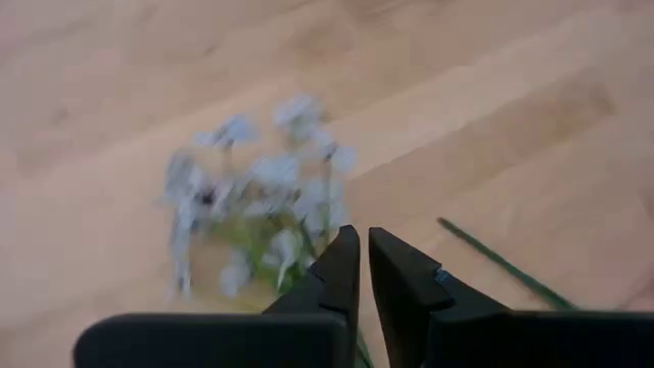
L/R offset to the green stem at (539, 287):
6.5 inches to the right
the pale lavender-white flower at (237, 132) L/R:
left
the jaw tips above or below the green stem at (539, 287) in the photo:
above
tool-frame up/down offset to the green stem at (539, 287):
4.6 inches down
